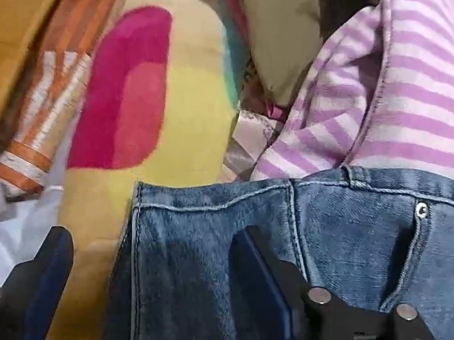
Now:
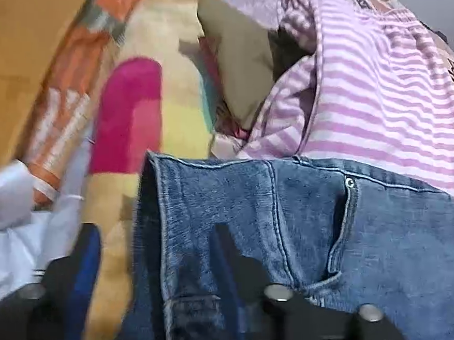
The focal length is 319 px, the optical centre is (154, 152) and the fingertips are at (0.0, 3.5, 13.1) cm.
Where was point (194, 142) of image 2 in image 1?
[208, 123]
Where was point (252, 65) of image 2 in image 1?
[292, 17]
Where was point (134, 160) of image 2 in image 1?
[122, 150]
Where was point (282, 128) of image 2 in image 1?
[333, 115]
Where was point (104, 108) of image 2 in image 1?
[94, 75]
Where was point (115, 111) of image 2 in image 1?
[105, 79]
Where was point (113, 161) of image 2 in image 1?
[95, 148]
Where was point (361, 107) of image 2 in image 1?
[442, 89]
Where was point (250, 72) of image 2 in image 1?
[289, 26]
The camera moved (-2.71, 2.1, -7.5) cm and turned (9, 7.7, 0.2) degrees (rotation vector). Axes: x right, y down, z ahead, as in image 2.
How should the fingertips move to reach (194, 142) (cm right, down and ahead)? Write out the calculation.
Match in image 1: (208, 123)
Lens distortion: small
With the camera's turn undone = (208, 123) rotated by (-9, -7.7, -0.2) degrees = (164, 173)
Disparity in y = 173 - 142 = 31 px
Pixels from centre = 173 - 152 = 21 px
Depth = (focal length * move down - pixels from centre * move ahead) / disparity = (319 * 2.1 - 21 * (-7.5)) / 31 = (669.9 - (-157.5)) / 31 = 827.4 / 31 = 26.7 cm
Right of the camera = (x - centre x) * depth / focal length = (194 - 154) * 26.7 / 319 = 3.3 cm
Down from the camera = (y - centre y) * depth / focal length = (142 - 152) * 26.7 / 319 = -0.8 cm
Offset = (right, down, depth) - fingertips = (3.3, -0.8, 26.7) - (0.0, 3.5, 13.1) = (3.3, -4.3, 13.6) cm
If I closed now, would that point be between the fingertips? no
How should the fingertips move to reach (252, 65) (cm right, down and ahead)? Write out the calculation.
Match in image 1: (292, 17)
Lens distortion: too large to triangulate
Estimated depth ~ 28.7 cm
Right of the camera ~ 9.4 cm
Down from the camera ~ -8.3 cm
Offset = (right, down, depth) - fingertips = (9.4, -8.3, 28.7) - (0.0, 3.5, 13.1) = (9.4, -11.8, 15.6) cm
If I closed now, would that point be between the fingertips? no
